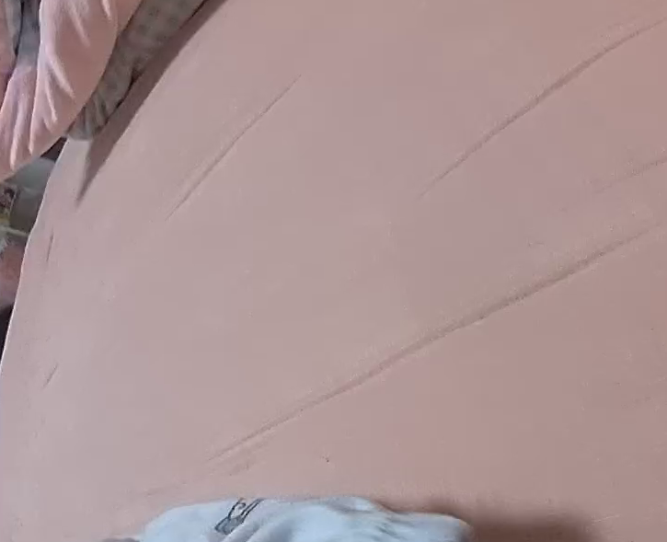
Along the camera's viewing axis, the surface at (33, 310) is 0.788 metres out.
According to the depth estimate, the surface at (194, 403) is 0.260 metres from the camera.
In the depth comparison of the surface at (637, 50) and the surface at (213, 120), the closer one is the surface at (637, 50).
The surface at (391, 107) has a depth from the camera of 0.216 metres.
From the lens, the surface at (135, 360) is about 0.349 metres away.
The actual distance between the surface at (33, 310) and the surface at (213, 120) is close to 0.574 metres.
